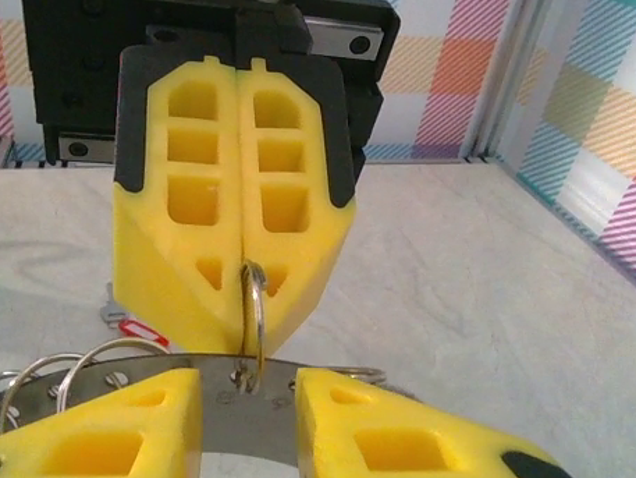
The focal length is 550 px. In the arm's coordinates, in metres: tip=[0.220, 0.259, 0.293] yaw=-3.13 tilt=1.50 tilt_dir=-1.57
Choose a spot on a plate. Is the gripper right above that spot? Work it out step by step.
Plate: pixel (248, 429)
Going straight down, the gripper lands at: (238, 458)
Error right in the picture ~ 0.002 m
Error up in the picture ~ 0.006 m
Picture right, in the arm's axes = (cos(yaw), sin(yaw)) = (cos(-3.13), sin(-3.13)) = (-1.000, -0.012)
Picture up, in the arm's axes = (-sin(yaw), cos(yaw)) = (0.012, -1.000)
Move = error right * picture right + error up * picture up = 0.002 * (-1.000, -0.012) + 0.006 * (0.012, -1.000) = (-0.002, -0.006) m
New position = tip + move = (0.220, 0.259) + (-0.002, -0.006) = (0.218, 0.253) m
Length of the move = sqrt((-0.002)**2 + (-0.006)**2) = 0.006 m
Lined up (within 0.02 m)? 0.006 < 0.02, so yes
